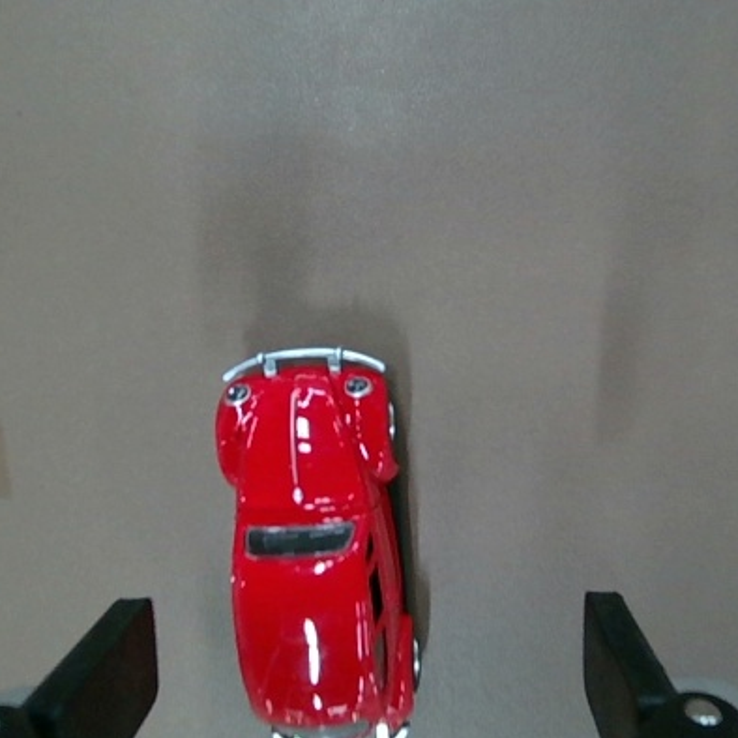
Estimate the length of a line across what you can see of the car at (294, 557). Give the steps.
True size ≈ 4.3 cm
Edge pixels: (231, 564), (398, 546)
Size in the image = √((398 − 231)² + (564 − 546)²) = 168 px
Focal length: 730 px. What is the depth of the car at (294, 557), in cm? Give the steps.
Depth = focal length × true size ÷ size in the image = 730 × 4.3 ÷ 168 = 18.7 cm
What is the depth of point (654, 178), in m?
0.188
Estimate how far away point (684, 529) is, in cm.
20.0
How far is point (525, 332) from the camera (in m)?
0.195
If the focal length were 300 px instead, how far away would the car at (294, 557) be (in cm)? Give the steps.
Depth = focal length × true size ÷ size in the image = 300 × 4.3 ÷ 168 = 7.7 cm
